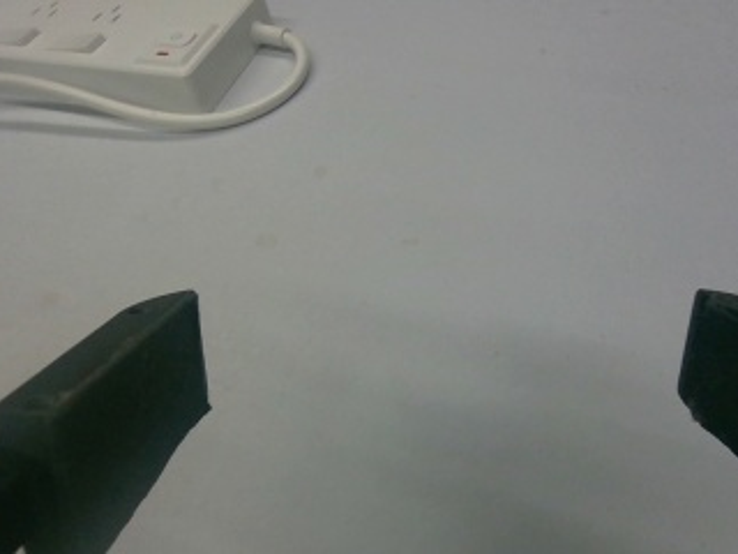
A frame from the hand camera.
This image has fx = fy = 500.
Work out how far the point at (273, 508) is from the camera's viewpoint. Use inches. 5.8 in.
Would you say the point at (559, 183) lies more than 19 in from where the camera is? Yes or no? No.
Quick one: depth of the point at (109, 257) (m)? 0.213 m.
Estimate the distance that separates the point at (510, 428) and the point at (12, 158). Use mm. 271 mm.
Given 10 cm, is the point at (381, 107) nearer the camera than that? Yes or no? No.
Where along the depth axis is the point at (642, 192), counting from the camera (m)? 0.198 m.
